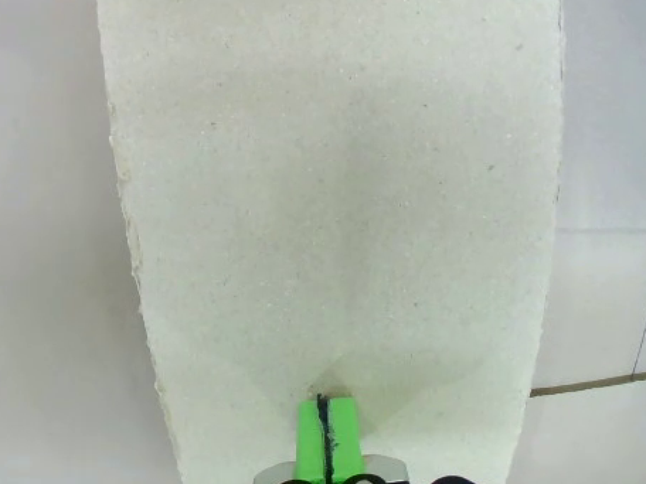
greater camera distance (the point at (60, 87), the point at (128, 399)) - The point at (128, 399)
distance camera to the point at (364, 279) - 136mm
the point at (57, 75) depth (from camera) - 218mm
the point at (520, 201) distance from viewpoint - 129mm
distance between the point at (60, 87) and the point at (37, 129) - 26mm
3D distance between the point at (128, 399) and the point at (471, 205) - 240mm
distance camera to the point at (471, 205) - 129mm
